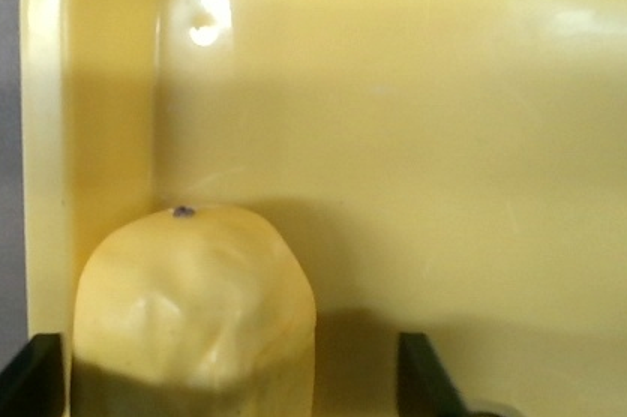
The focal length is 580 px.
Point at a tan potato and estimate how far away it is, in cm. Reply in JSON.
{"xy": [191, 342], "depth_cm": 12.8}
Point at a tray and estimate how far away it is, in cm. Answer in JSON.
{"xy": [459, 86], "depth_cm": 15.3}
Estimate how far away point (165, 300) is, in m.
0.130
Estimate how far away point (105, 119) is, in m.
0.163
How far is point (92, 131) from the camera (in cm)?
16.1
